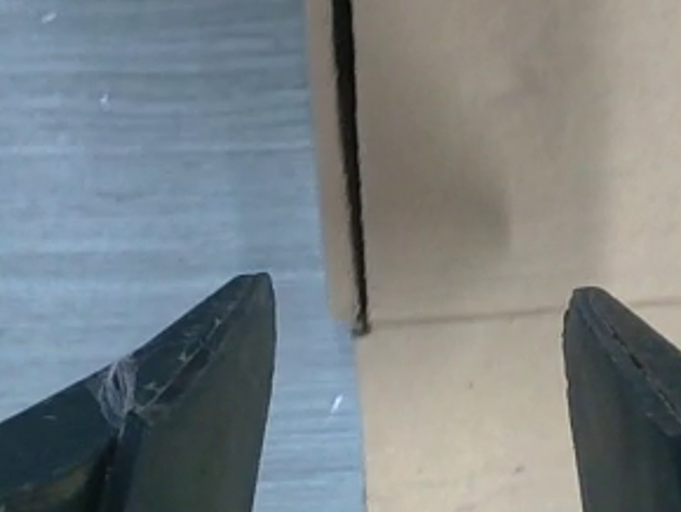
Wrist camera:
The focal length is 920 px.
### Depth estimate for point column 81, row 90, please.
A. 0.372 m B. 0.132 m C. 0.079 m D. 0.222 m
D

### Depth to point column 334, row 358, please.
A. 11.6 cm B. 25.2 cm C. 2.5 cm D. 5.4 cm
B

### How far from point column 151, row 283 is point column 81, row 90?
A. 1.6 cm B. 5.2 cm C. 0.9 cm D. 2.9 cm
B

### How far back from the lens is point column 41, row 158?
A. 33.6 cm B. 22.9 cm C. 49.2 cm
B

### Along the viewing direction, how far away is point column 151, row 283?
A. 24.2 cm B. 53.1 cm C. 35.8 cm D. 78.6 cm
A

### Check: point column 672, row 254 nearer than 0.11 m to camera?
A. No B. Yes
A

